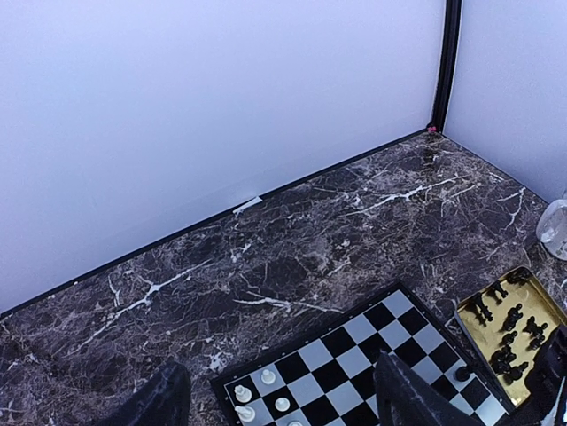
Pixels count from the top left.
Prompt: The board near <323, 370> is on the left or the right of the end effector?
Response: Right

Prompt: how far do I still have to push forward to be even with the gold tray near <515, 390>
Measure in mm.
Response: 82 millimetres

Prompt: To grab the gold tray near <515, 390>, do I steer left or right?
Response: Right

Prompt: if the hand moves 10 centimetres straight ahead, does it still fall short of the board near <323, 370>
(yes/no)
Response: Yes

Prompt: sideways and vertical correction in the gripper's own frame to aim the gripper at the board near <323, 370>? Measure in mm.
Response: 51 millimetres to the right, 203 millimetres down

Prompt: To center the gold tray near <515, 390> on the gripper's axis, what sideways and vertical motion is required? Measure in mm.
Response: 299 millimetres to the right, 219 millimetres down

